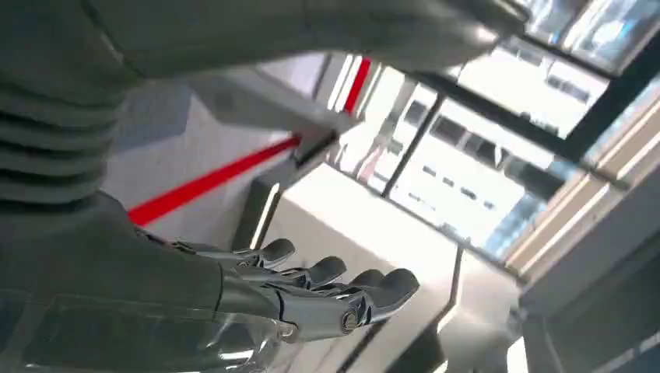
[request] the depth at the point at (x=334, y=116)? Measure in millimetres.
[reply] roughly 1311 mm
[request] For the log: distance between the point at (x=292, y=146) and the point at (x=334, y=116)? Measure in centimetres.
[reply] roughly 20.9 cm
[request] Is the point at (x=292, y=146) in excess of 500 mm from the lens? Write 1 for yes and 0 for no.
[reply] 1
